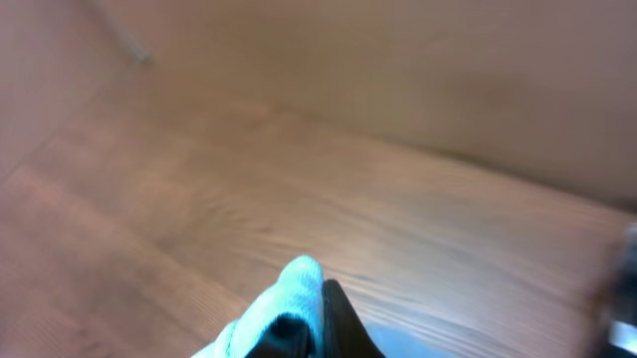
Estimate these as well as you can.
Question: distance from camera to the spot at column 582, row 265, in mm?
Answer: 438 millimeters from the camera.

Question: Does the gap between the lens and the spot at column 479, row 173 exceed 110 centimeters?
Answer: No

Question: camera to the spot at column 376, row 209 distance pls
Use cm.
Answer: 53.7 centimeters from the camera.

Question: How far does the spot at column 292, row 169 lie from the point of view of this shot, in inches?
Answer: The depth is 23.9 inches.

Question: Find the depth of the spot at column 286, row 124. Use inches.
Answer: Estimated at 26.3 inches.

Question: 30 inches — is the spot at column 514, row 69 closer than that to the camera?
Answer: Yes

